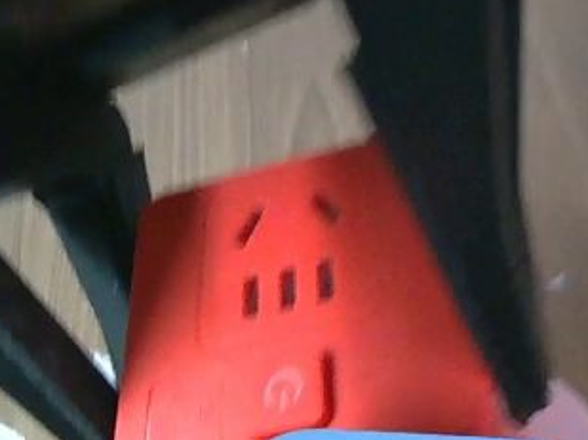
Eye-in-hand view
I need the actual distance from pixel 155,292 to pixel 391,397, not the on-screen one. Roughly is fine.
about 2 in

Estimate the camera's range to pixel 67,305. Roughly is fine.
about 10 in

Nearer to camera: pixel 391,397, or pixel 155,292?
pixel 391,397

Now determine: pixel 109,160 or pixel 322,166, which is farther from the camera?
pixel 109,160

